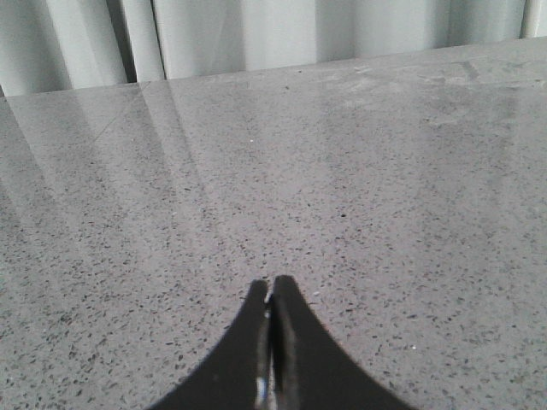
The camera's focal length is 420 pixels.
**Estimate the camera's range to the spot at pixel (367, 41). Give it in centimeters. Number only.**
62.4

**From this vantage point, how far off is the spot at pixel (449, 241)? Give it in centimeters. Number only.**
24.4

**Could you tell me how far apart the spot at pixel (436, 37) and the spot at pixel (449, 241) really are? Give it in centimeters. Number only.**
47.4

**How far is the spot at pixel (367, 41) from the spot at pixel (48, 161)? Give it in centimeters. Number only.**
45.9

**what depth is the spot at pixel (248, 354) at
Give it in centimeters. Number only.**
7.7

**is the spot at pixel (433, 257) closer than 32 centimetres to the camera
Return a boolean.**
true

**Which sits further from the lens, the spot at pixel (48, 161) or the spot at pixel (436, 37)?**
spot at pixel (436, 37)

